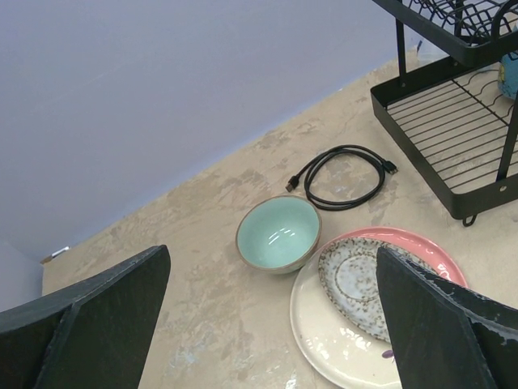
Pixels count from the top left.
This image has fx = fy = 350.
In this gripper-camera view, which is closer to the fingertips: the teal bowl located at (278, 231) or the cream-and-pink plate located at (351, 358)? The cream-and-pink plate
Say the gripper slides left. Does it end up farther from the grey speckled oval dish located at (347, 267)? Yes
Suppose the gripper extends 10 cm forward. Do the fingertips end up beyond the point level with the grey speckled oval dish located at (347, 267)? No
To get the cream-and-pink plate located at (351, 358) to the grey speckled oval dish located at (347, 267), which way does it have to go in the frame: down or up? Up
